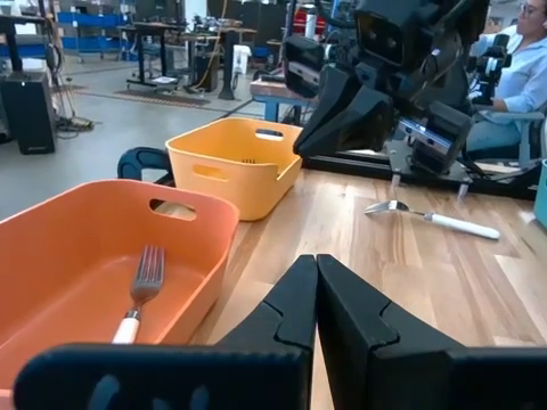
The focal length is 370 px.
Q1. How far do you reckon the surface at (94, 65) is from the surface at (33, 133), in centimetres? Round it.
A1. ~319 cm

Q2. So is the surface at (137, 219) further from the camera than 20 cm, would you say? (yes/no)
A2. Yes.

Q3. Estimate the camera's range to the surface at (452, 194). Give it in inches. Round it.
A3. Looks like 23 in.

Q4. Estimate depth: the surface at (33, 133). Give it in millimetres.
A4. About 2972 mm.

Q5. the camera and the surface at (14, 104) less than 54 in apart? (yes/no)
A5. No.

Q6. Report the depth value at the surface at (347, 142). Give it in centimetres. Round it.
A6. I'd estimate 31 cm.

